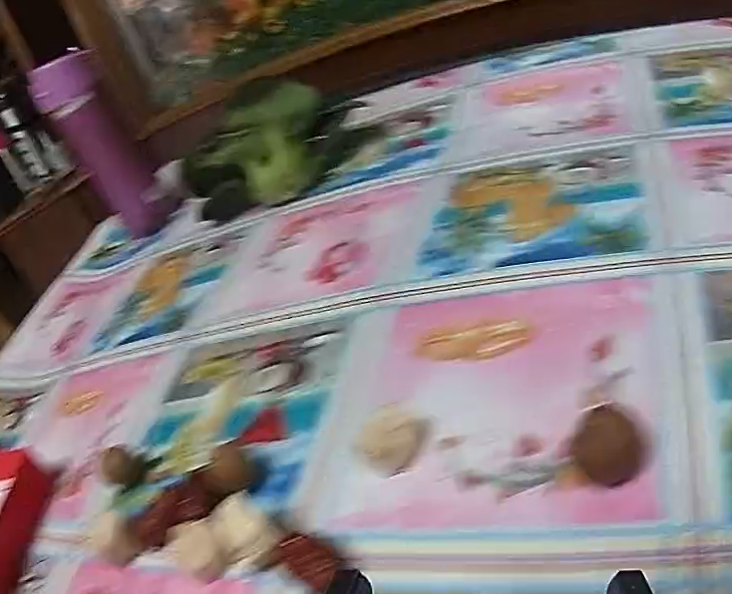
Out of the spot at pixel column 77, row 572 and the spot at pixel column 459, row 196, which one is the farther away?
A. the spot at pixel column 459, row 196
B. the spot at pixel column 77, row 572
A
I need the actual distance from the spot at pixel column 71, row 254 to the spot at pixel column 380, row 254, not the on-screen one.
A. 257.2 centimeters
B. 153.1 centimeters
B
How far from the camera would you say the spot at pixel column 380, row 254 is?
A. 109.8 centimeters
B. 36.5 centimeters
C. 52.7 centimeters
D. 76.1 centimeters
B
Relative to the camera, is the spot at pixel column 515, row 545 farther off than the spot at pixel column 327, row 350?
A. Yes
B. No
B
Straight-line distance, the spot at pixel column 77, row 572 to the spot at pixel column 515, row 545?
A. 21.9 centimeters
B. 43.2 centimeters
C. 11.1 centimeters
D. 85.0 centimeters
A
